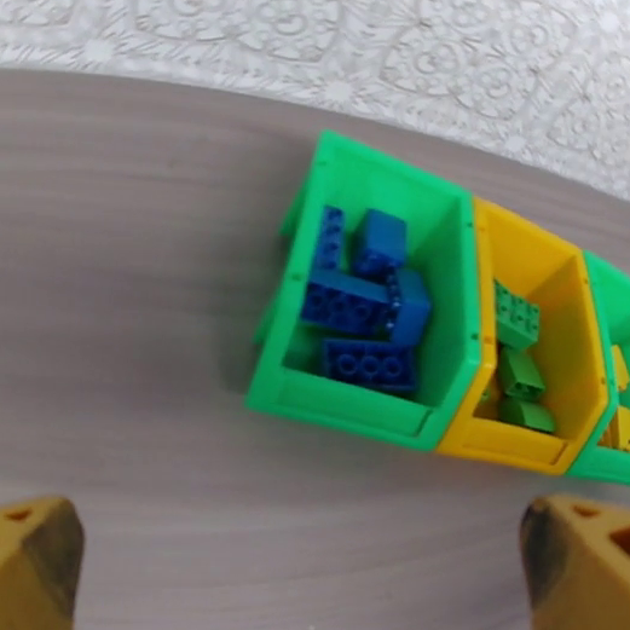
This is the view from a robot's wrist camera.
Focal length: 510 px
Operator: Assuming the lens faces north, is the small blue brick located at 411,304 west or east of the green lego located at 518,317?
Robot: West
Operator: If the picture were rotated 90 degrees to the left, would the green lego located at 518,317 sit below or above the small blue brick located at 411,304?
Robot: Above
